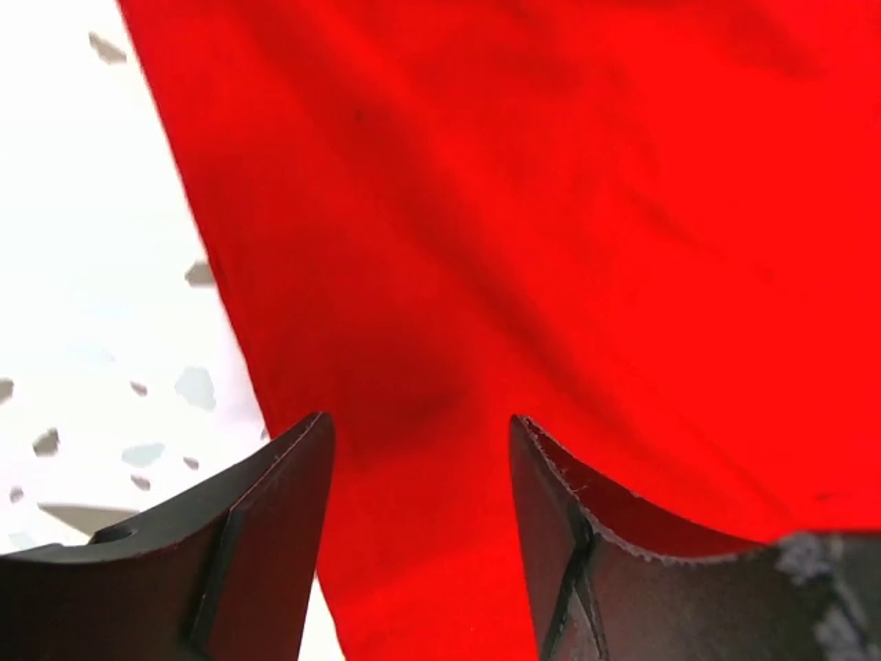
Would you say the red cloth @ (x=588, y=216) is left or right of the gripper? Right.
